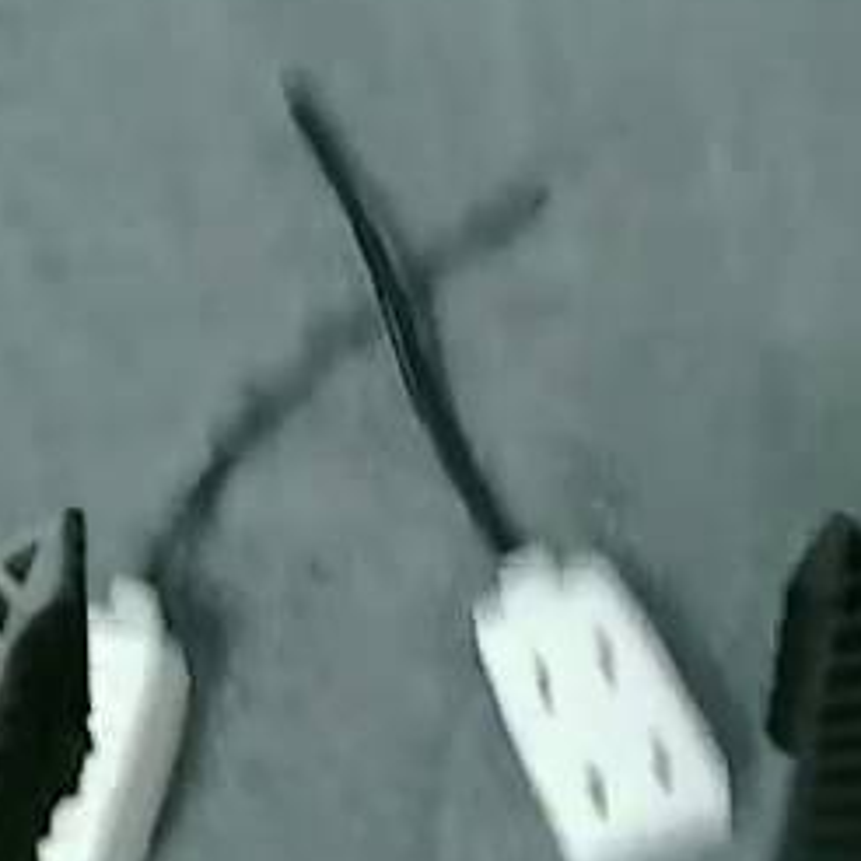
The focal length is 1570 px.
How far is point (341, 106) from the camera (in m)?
0.356
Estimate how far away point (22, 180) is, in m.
0.365
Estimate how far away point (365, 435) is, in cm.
32.1
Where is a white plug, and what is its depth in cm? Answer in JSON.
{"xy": [600, 719], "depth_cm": 26.6}
